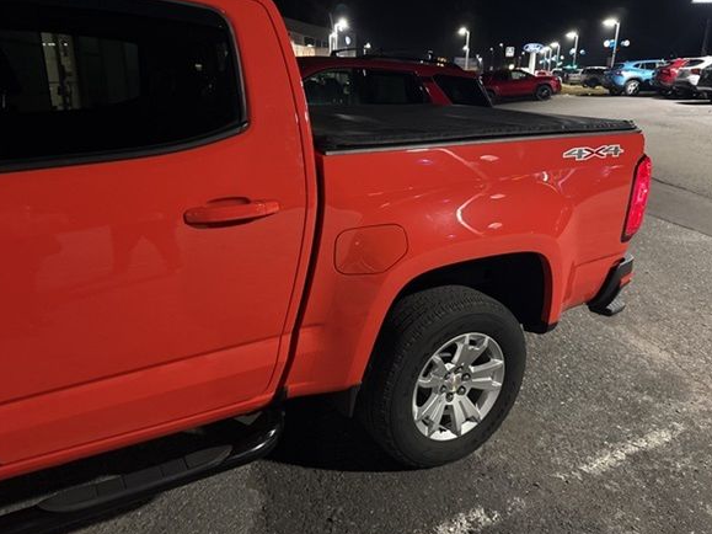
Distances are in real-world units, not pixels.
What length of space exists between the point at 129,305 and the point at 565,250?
73.5 inches

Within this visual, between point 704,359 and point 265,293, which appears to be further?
point 704,359

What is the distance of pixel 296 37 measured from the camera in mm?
41479

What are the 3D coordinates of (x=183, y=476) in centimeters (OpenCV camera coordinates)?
(-57, 70, 197)

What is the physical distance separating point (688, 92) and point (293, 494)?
25614 millimetres

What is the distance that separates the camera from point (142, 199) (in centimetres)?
168

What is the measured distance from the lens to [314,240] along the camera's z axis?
2.00 m

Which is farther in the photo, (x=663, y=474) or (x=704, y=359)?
(x=704, y=359)

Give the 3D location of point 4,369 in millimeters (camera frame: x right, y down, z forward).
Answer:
(-965, 282, 1638)

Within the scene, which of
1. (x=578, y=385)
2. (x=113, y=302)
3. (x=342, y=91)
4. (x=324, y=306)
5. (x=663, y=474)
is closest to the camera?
(x=113, y=302)

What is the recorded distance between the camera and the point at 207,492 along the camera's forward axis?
8.20 feet

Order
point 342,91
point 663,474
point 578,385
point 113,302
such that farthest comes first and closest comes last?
point 342,91 → point 578,385 → point 663,474 → point 113,302

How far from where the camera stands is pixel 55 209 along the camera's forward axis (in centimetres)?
158

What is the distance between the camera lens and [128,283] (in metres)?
1.72

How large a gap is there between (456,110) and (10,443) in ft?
10.8

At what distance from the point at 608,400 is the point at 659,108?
770 inches

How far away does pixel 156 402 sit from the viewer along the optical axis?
6.28 ft

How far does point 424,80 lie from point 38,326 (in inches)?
250

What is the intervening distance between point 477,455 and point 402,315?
88 centimetres

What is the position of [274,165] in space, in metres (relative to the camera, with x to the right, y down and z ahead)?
(-0.26, -0.32, 1.88)

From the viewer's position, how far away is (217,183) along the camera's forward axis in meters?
1.79

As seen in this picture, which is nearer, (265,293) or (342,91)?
(265,293)

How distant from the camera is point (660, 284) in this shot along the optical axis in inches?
191
